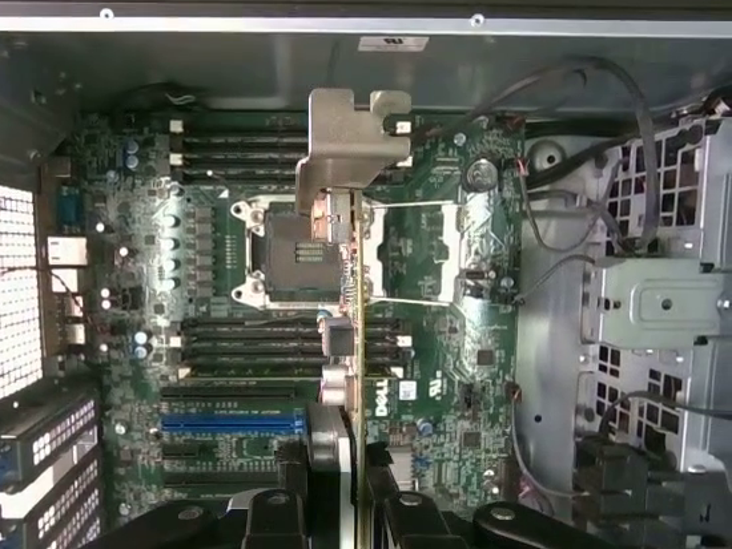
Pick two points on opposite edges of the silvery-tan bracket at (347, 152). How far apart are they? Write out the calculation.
Physical size ≈ 2.4 cm
Opposite edges: (309, 152), (409, 152)
Apparent size = 409 - 309 = 100 px
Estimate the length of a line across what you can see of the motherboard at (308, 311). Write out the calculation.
Physical size ≈ 28.5 cm
Opposite edges: (91, 318), (513, 305)
Apparent size = √((513 - 91)² + (318 - 305)²) = 422 px
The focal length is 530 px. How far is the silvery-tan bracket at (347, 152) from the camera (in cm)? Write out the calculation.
Depth = focal length · physical size / apparent size = 530 · 2.4 / 100 = 12.7 cm
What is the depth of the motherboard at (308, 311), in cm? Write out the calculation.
Depth = focal length · physical size / apparent size = 530 · 28.5 / 422 = 35.8 cm
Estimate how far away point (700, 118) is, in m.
0.293
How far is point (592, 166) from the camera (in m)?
0.368
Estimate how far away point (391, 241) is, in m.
0.352
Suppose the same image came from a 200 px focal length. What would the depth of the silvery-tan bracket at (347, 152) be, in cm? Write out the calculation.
Depth = focal length · physical size / apparent size = 200 · 2.4 / 100 = 4.8 cm
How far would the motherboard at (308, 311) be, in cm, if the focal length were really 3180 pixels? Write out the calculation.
Depth = focal length · physical size / apparent size = 3180 · 28.5 / 422 = 214.8 cm
